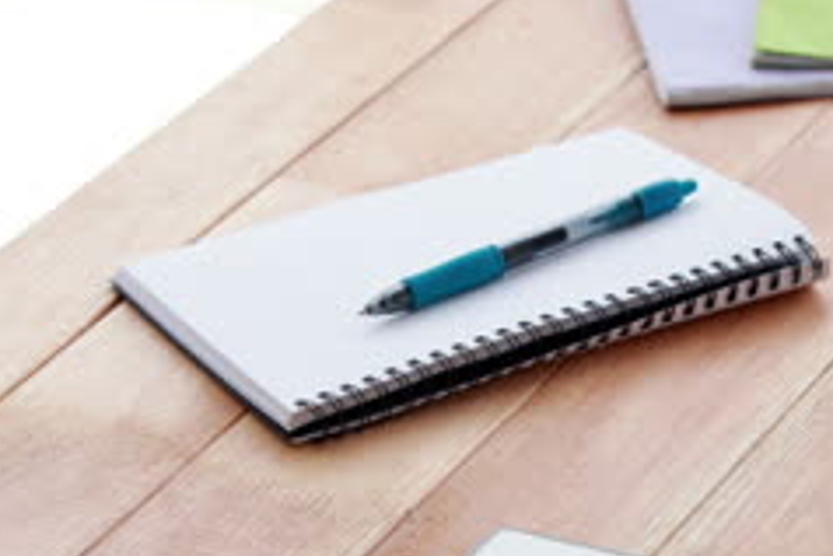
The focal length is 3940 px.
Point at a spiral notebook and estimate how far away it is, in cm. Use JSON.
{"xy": [474, 333], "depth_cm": 121.8}
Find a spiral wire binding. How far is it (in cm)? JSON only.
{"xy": [565, 333], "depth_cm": 122.9}
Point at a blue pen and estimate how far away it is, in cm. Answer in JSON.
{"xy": [526, 250], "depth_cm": 125.2}
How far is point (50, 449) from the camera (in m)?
1.20
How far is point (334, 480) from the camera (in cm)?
118.1
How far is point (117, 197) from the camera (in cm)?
132.5
